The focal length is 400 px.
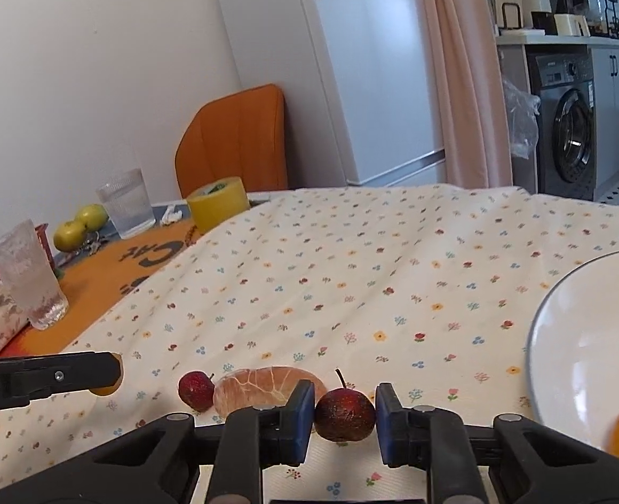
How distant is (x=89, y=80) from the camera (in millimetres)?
1045

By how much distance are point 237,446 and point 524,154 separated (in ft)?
4.902

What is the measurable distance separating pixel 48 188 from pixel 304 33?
2.895ft

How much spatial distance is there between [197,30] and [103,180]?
0.584 m

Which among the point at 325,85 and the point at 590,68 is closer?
the point at 325,85

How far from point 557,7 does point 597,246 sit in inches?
101.07

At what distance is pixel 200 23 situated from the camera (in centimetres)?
116.3

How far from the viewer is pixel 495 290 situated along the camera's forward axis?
0.258 m

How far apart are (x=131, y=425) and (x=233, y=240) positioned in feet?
0.808

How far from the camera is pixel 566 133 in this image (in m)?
1.388

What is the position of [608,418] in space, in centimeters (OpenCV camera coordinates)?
(14.1, 7.6, 13.7)

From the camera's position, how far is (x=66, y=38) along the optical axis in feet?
3.139

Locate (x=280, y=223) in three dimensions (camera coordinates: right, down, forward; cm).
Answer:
(-3.4, -3.3, 45.8)

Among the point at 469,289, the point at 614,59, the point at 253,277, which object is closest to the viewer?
the point at 469,289

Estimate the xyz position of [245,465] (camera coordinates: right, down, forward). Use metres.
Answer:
(-0.013, 0.039, 0.066)

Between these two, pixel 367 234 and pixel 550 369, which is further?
pixel 367 234

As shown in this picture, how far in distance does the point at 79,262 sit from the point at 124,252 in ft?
0.407

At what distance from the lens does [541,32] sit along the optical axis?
1.197m

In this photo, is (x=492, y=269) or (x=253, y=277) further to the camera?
(x=253, y=277)

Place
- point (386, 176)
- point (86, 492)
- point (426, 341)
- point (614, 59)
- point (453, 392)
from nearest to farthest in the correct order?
point (86, 492)
point (453, 392)
point (426, 341)
point (386, 176)
point (614, 59)

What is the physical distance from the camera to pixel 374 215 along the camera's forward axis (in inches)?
16.65

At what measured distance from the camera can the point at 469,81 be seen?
3.270 ft

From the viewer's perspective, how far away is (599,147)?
1596 mm
